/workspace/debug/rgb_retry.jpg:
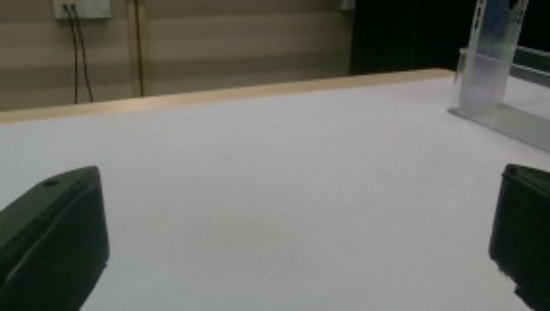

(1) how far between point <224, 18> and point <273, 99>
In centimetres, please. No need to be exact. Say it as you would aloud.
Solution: One hundred twenty-five centimetres.
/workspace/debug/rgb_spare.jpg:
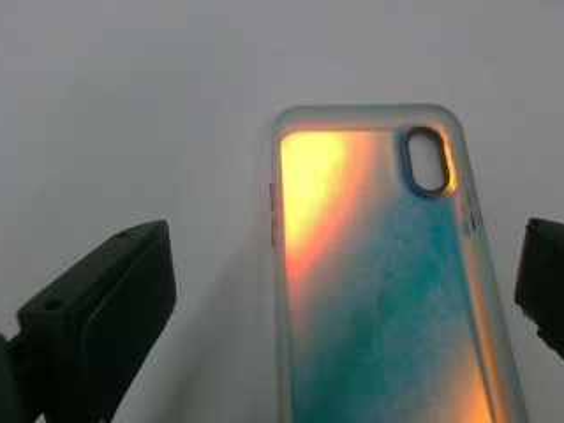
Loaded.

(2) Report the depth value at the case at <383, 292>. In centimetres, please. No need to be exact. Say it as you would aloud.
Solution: Thirteen centimetres.
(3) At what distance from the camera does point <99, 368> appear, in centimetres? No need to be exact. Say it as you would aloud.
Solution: Seven centimetres.
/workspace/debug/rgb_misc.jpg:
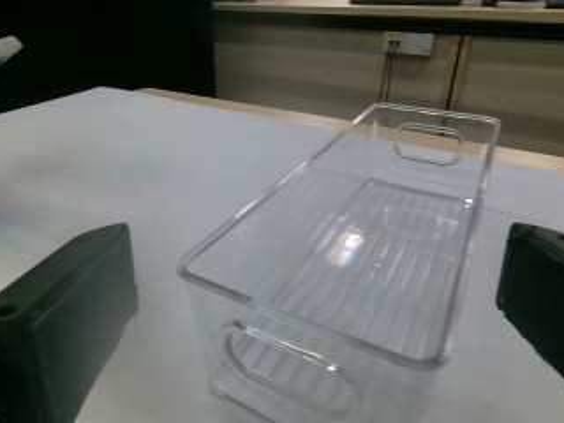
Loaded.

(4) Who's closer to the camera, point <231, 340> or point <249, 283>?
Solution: Point <231, 340>.
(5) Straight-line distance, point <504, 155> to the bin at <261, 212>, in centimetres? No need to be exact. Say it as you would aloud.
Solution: Forty centimetres.
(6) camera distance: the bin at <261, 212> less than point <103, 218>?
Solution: Yes.
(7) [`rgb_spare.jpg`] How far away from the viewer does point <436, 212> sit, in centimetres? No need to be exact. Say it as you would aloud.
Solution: Fourteen centimetres.
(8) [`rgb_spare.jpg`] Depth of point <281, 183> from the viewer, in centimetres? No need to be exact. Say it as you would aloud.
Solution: Fifteen centimetres.
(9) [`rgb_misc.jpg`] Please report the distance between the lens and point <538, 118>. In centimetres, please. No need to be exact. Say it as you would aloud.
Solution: One hundred thirty-three centimetres.
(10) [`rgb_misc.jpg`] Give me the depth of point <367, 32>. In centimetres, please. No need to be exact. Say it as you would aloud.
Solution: One hundred forty-three centimetres.
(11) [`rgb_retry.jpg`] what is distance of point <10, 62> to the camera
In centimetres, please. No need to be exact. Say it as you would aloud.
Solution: One hundred twenty-seven centimetres.
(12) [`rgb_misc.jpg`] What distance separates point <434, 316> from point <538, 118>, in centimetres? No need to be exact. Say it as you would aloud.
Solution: One hundred forty-three centimetres.
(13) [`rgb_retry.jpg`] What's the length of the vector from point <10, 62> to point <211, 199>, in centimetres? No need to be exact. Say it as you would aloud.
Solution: One hundred twenty-nine centimetres.
